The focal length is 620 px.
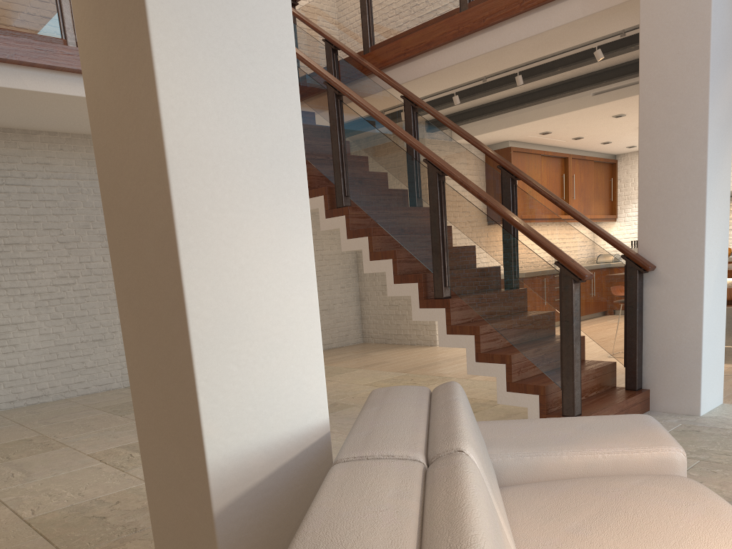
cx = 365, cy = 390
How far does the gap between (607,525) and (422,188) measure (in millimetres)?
3329

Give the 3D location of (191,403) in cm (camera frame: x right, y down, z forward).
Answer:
(-48, 4, 171)

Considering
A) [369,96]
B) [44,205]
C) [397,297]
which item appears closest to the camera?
[369,96]

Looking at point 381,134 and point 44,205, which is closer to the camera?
point 381,134

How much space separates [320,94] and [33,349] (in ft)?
13.5

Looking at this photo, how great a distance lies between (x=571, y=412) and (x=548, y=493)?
2.02 m

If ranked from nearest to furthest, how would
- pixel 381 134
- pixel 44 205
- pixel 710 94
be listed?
pixel 710 94
pixel 381 134
pixel 44 205

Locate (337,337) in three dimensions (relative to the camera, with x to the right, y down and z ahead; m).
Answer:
(-0.44, -0.82, 9.67)

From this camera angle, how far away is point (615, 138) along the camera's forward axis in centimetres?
946

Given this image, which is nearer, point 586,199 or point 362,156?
point 362,156

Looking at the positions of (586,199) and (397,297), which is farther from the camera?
(586,199)

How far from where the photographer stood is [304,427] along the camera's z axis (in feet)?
6.35

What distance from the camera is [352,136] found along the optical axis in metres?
4.92

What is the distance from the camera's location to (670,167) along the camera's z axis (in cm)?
416

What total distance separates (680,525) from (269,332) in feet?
4.15

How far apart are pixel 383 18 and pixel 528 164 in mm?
4059

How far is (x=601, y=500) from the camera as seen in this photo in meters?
1.91

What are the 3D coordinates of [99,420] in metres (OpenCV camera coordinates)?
(-2.44, 0.27, 5.71)

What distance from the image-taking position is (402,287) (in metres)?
4.77

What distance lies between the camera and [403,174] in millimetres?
4609

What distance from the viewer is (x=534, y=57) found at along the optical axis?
5425mm

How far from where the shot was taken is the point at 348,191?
5.07 metres

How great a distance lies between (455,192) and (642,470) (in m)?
2.69
